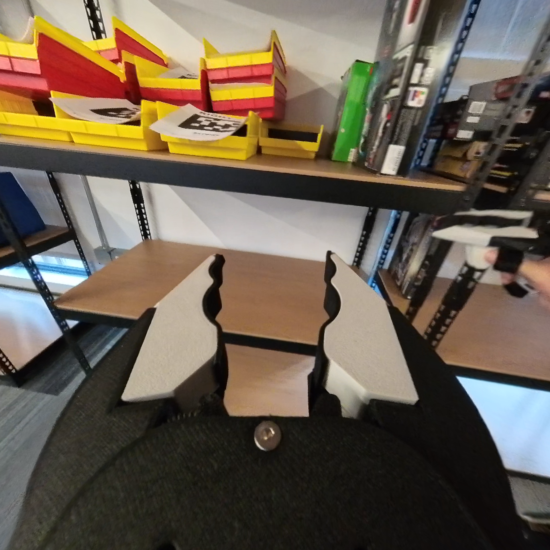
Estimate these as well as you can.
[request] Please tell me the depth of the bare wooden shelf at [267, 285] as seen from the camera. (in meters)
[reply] 1.037 metres
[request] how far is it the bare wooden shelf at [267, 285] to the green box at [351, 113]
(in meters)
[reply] 0.695 metres
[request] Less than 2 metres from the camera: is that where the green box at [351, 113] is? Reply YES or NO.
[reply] YES
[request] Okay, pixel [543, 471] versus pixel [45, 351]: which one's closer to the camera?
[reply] Pixel [543, 471]
